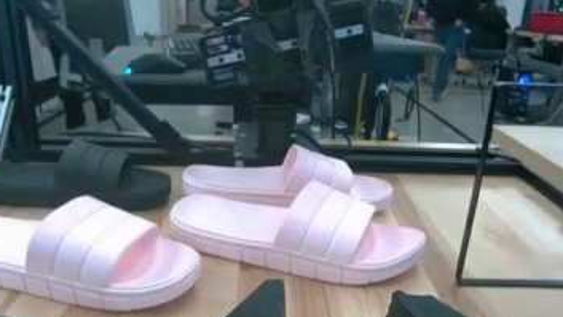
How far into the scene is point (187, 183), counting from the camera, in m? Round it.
~0.65 meters
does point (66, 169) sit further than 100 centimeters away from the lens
No
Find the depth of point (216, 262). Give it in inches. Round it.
~19 inches
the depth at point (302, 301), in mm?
~422 millimeters
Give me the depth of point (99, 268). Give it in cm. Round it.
~39 centimeters
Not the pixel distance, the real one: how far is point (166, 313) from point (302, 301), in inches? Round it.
~4 inches
